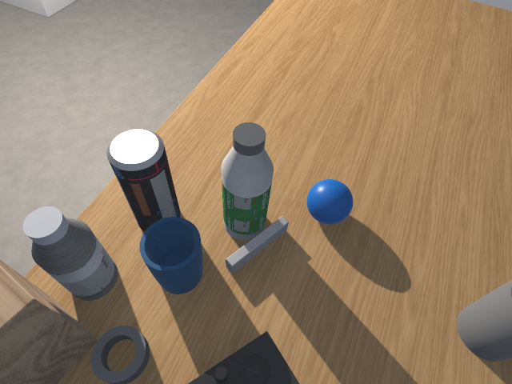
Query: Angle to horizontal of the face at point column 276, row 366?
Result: 0 deg
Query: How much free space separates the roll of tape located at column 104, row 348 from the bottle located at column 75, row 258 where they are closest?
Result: 4.4 cm
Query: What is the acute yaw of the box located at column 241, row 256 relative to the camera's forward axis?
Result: 44 deg
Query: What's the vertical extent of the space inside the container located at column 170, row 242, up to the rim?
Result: 7.0 cm
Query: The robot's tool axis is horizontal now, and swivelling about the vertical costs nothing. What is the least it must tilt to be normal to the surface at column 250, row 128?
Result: 90 deg
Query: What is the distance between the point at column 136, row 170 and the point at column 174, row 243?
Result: 10.6 cm
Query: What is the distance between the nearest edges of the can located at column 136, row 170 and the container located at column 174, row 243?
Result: 2.4 cm
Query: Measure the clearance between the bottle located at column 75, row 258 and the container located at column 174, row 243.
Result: 4.1 cm
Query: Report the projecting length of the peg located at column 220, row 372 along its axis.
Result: 2.8 cm
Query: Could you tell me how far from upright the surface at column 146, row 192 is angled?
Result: 0 deg
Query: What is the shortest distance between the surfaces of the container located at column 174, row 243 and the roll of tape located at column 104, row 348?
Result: 4.7 cm
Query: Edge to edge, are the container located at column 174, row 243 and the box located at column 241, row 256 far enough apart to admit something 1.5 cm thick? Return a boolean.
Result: true
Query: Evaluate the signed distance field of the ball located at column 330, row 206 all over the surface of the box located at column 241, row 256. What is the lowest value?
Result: 3.1 cm
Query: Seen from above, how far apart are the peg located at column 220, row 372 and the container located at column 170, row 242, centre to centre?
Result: 12.3 cm
